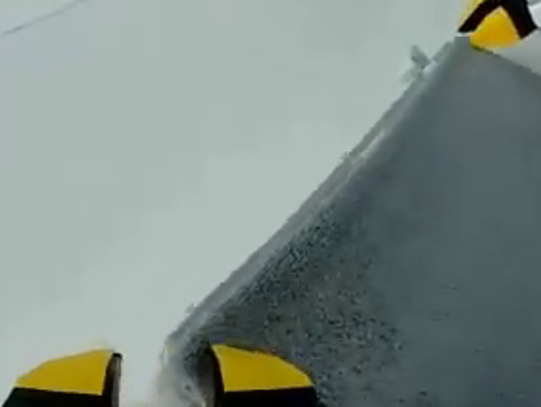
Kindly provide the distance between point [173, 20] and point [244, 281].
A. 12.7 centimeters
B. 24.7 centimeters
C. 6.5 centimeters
B
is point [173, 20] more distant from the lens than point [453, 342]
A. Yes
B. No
A
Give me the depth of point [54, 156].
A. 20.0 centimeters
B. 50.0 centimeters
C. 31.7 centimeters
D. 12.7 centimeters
A
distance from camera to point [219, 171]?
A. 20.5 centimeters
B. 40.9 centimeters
A
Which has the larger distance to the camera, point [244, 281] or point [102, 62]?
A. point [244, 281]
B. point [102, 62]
B
